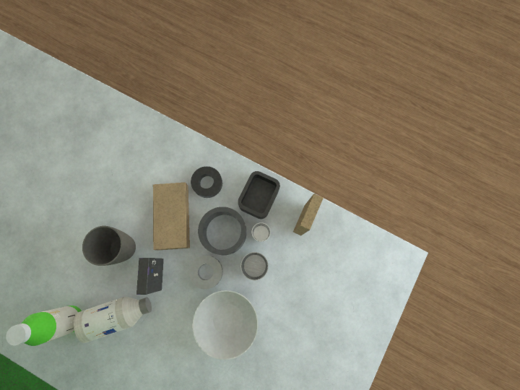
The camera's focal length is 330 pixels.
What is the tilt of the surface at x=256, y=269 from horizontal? approx. 0 deg
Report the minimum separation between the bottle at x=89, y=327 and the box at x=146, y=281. approx. 1.1 centimetres
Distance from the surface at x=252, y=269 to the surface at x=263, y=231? approx. 8.1 centimetres
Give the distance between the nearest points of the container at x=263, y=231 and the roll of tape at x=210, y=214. approx. 1.1 centimetres
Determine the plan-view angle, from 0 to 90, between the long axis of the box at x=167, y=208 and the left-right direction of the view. approx. 86 deg
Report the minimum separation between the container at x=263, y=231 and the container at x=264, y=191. approx. 1.1 centimetres
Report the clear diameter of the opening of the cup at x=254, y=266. approx. 5.0 centimetres
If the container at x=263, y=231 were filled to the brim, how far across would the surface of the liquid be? approx. 3.6 centimetres
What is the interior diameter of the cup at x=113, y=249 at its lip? approx. 6.8 centimetres
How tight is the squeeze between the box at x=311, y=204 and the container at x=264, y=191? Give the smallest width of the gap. approx. 6.3 centimetres
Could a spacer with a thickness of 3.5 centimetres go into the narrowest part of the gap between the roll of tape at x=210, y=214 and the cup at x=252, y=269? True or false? false
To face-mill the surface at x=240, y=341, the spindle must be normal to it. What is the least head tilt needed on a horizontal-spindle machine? approx. 34 deg
